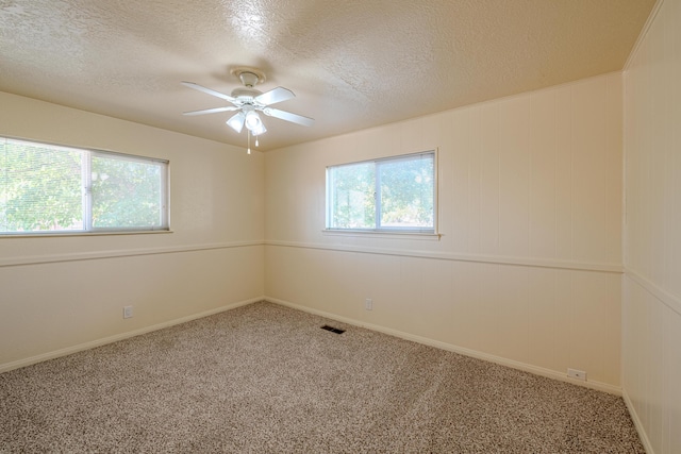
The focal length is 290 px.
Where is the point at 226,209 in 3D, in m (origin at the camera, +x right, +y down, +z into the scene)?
(-1.61, -0.24, 4.07)

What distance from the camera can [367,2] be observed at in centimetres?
141

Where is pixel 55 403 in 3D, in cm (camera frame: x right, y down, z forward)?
(-195, 121, 198)

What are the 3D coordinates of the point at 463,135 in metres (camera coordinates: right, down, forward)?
(1.16, -0.86, 2.72)

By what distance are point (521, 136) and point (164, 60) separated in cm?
276

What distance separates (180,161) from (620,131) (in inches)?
167

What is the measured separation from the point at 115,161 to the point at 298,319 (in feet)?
8.94

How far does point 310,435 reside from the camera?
1.70m

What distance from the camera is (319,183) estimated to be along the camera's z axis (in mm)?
3871

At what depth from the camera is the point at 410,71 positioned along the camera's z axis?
6.82ft

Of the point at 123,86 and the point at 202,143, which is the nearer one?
the point at 123,86

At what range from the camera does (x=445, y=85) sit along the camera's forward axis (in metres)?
2.29

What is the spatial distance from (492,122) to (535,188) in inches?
27.2

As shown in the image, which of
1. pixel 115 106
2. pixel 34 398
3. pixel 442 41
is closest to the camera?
pixel 442 41

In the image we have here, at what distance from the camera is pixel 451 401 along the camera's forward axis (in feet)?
6.63

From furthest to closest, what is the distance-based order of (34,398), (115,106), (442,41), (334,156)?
(334,156), (115,106), (34,398), (442,41)

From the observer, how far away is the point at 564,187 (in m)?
2.25

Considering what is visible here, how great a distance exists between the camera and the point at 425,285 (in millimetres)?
2979

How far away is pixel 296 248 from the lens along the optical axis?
13.6 feet

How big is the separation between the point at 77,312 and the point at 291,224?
2.47 metres

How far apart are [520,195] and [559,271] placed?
674 millimetres

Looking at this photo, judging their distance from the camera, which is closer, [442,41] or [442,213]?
[442,41]
